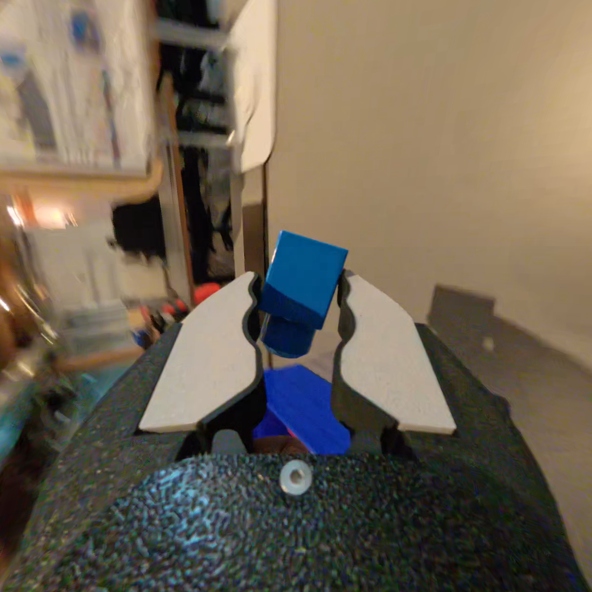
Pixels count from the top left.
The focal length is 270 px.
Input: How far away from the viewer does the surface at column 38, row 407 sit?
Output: 499.9 cm.
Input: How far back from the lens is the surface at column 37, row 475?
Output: 469.4 cm.
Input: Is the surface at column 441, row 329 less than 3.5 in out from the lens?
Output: No.
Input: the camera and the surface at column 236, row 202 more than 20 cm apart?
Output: Yes.
